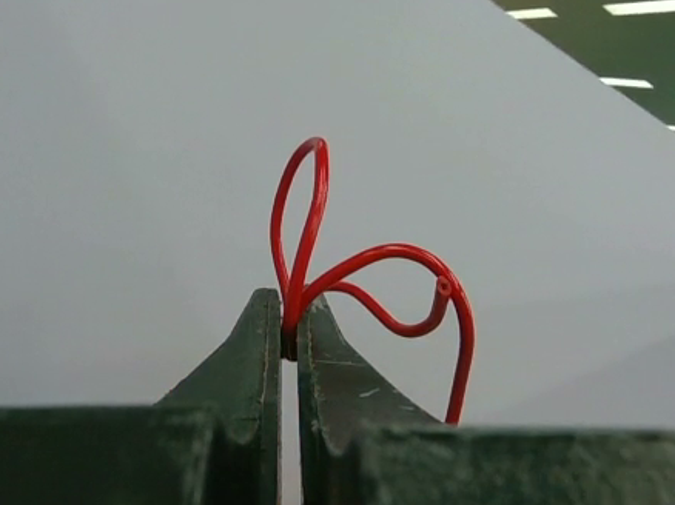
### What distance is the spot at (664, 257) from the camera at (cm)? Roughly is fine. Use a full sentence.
The z-distance from the camera to the spot at (664, 257) is 76cm.

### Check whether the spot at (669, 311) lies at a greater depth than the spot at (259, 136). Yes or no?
yes

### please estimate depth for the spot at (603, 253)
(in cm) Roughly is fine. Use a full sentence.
The range from the camera to the spot at (603, 253) is 72cm.

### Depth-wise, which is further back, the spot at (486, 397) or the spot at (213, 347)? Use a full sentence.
Of the spot at (486, 397) and the spot at (213, 347), the more distant from the viewpoint is the spot at (486, 397).

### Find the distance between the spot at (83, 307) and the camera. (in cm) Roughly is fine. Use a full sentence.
Along the camera's viewing axis, the spot at (83, 307) is 52cm out.

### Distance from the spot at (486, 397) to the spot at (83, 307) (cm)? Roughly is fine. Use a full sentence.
In the real scene, the spot at (83, 307) and the spot at (486, 397) are separated by 47cm, point to point.

